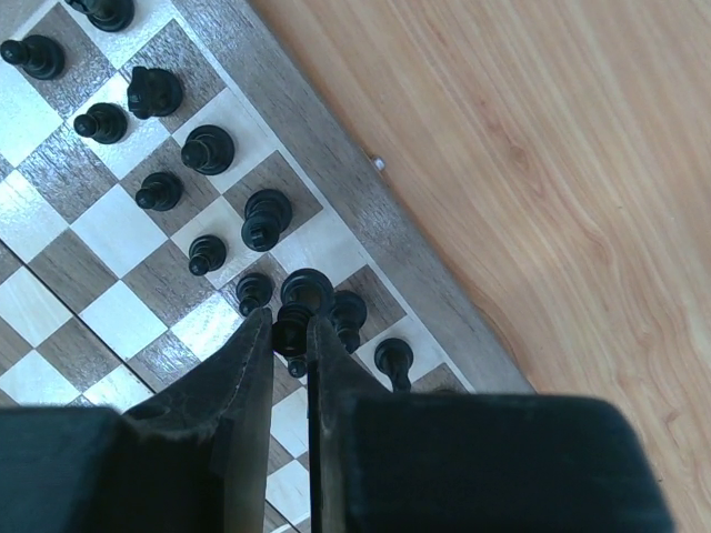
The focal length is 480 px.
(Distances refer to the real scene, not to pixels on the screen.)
direct distance point (29, 440)–point (611, 384): 291 mm.
measured depth of point (438, 169): 223 mm.
range point (490, 312) to point (438, 169): 79 mm.
deeper object, point (29, 440) vs point (611, 384): Point (611, 384).
depth to point (526, 184): 229 mm.
point (122, 403) depth (from camera): 220 mm.
